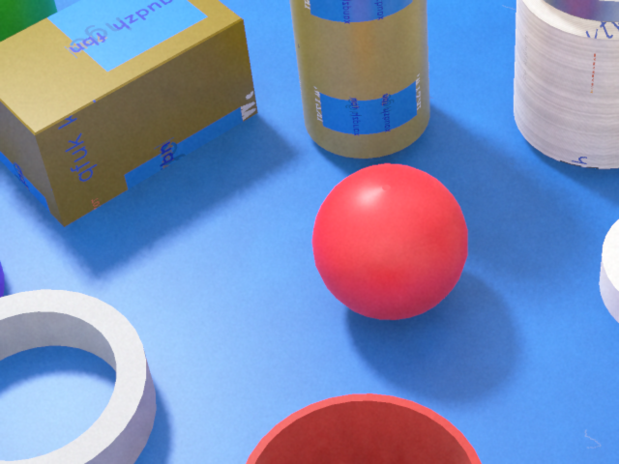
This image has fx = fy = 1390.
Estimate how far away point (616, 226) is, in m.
0.608
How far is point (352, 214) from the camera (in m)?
0.568
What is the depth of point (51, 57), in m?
0.653
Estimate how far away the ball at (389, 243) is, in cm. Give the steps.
True size ≈ 6.5 cm
Endpoints: (389, 164), (389, 319)
Apparent size = 319 - 164 = 155 px
Depth = focal length · true size / apparent size = 1390 · 6.5 / 155 = 58.3 cm
